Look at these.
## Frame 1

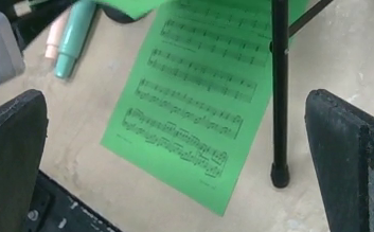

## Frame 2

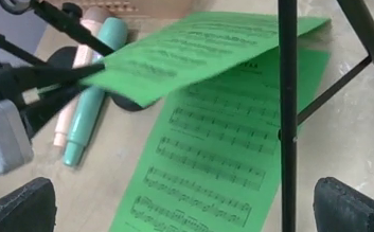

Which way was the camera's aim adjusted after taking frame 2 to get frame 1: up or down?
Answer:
Down.
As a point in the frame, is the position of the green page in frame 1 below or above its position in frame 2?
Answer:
Above.
